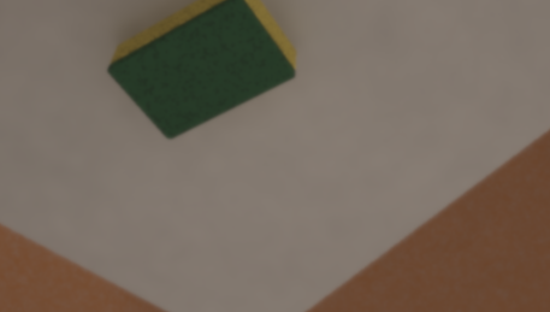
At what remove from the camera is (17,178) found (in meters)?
0.526

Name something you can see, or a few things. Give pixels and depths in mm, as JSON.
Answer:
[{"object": "sponge", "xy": [205, 59], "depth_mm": 423}]

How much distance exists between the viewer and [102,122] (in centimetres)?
49.1

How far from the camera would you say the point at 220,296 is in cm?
59.4

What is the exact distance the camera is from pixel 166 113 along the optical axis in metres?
0.449

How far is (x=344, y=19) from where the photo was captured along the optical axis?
1.424 ft

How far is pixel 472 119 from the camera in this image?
0.475 meters
